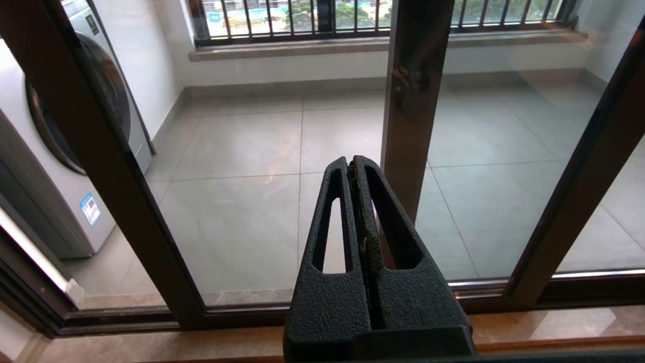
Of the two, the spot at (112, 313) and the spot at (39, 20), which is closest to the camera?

The spot at (39, 20)

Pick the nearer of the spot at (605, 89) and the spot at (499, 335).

The spot at (605, 89)

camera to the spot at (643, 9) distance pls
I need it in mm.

438 mm

